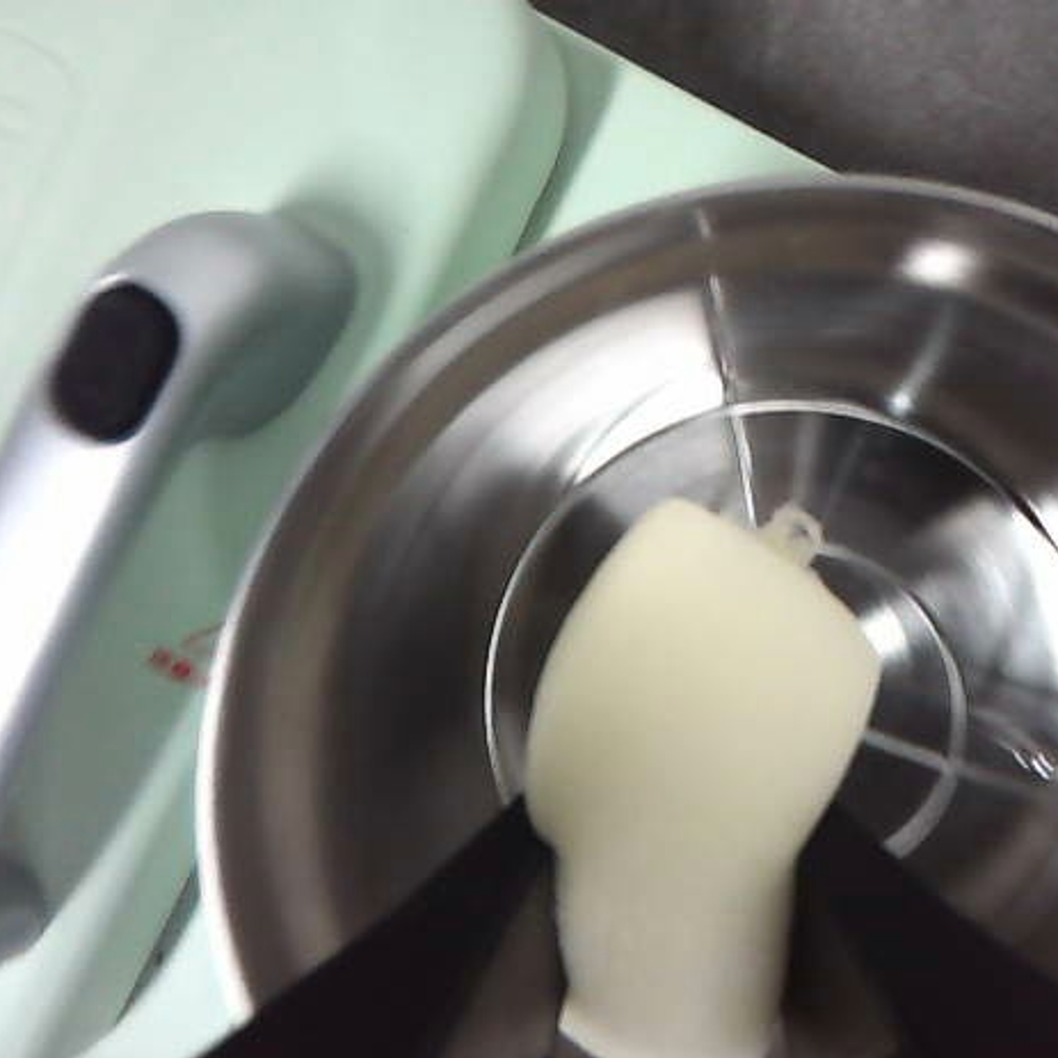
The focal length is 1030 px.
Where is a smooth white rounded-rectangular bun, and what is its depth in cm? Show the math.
Pixel: (704, 695)
Edge pixels: (528, 752), (808, 836)
Apparent span = √((808 - 528)² + (836 - 752)²) = 292 px
True span ≈ 2.8 cm
Distance from the camera = focal length × true span / apparent span = 1030 × 2.8 / 292 = 9.9 cm
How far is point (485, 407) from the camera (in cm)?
14.7
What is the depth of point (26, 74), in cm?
17.6
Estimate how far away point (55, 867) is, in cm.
18.6
